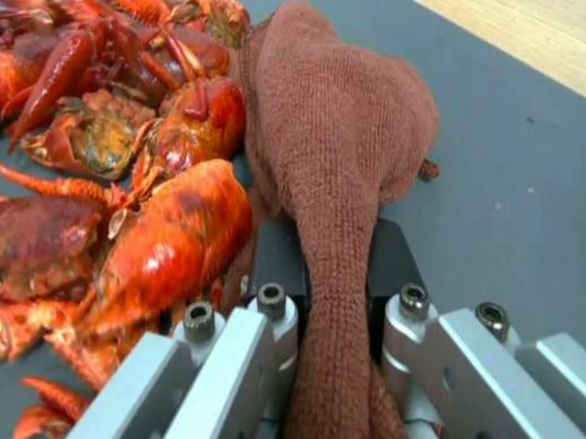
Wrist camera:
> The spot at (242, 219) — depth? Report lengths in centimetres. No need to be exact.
13 cm
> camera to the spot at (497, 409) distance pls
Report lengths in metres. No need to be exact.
0.06 m
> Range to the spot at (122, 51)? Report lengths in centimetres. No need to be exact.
16 cm
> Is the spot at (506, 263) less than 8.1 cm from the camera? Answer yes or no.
no
